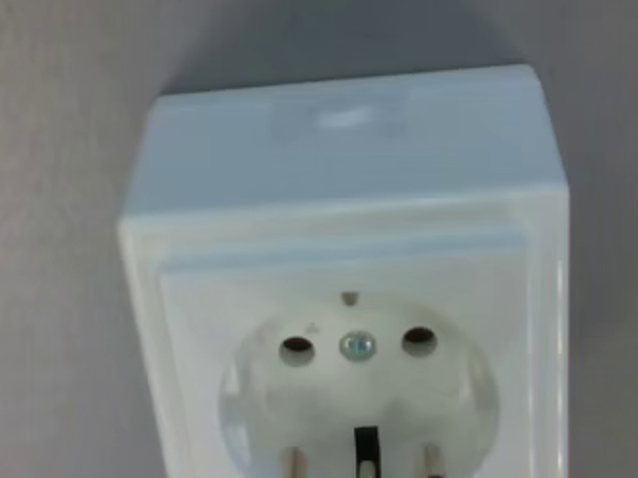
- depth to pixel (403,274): 0.155 m
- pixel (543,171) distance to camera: 0.158 m
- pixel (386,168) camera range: 0.164 m
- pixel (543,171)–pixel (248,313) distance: 0.044 m
